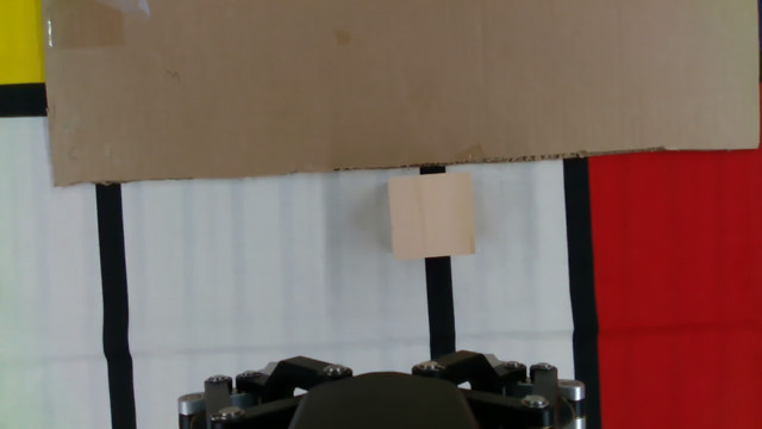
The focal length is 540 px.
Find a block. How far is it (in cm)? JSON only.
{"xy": [430, 197], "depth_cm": 39.0}
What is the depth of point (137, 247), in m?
0.441
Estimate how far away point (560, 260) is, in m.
0.446
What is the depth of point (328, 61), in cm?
43.5
